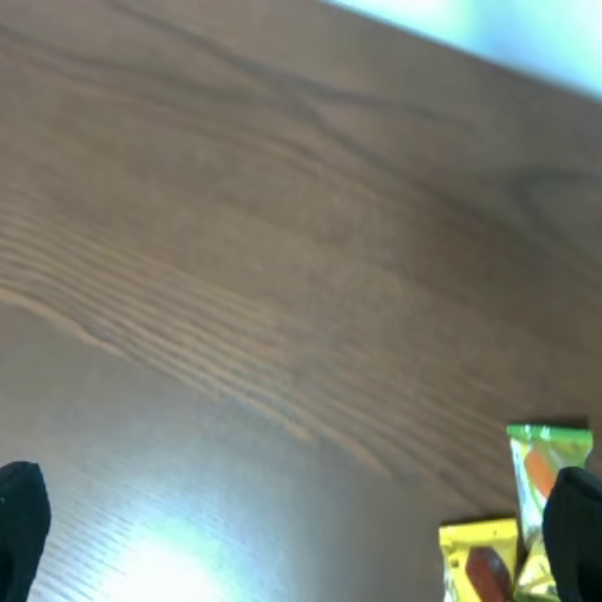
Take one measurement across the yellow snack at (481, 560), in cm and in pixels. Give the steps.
Real size ~ 4.8 cm
Edges: (443, 560), (515, 560)
Size in the image = 515 - 443 = 72 px
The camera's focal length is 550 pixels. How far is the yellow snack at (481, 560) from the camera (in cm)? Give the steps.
Depth = focal length * real size / size in the image = 550 * 4.8 / 72 = 36.7 cm
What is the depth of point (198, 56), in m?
0.474
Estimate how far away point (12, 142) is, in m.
0.463
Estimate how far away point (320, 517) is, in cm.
39.7
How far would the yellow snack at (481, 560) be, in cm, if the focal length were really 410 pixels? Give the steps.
Depth = focal length * real size / size in the image = 410 * 4.8 / 72 = 27.3 cm
